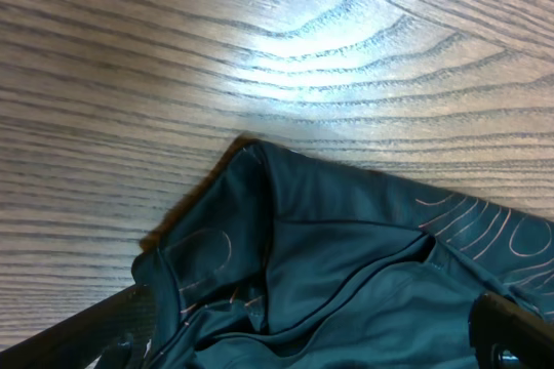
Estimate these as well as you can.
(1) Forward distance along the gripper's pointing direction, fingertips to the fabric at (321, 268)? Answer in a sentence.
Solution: For the fingertips to be even with the fabric, the arm must advance 7.5 centimeters.
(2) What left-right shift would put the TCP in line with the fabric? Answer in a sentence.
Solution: In the left-right direction, the fabric is displaced from the claw by 0.4 centimeters right.
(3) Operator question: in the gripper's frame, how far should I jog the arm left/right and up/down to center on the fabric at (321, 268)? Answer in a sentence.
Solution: To line the gripper up with the fabric at (321, 268) in its own frame, it should move 0.4 centimeters right and 5.0 centimeters down.
